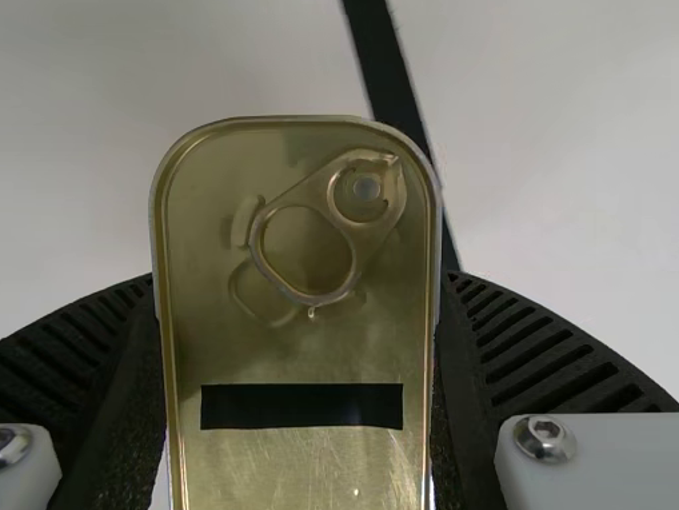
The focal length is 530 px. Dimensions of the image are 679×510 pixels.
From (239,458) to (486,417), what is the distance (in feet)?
0.18

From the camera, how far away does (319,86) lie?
0.703ft

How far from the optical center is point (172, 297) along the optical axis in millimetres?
100

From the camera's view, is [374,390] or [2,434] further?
[374,390]

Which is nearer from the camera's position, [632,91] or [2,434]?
[2,434]

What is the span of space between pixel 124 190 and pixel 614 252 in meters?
0.21

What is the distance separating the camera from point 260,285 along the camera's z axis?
101 millimetres

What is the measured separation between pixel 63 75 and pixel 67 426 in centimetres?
18.7

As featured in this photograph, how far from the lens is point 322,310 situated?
101 millimetres

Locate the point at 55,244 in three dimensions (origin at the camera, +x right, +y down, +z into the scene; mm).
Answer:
(-120, -4, 221)

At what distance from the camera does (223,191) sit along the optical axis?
98mm

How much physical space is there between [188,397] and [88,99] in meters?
0.16

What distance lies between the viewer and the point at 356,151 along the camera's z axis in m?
0.10

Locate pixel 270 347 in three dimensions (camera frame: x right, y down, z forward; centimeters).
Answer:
(-1.3, 1.8, 10.2)

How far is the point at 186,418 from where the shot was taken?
103mm

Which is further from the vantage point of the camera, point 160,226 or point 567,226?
point 567,226

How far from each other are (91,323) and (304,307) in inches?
1.53

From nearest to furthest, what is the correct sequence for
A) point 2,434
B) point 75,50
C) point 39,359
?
1. point 2,434
2. point 39,359
3. point 75,50

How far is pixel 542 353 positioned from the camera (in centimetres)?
8.7

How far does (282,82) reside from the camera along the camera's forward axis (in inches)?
8.43

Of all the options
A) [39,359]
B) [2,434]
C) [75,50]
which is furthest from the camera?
[75,50]

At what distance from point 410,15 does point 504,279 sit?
117mm

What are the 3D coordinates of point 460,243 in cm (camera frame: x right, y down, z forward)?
(5.1, -0.5, 22.2)
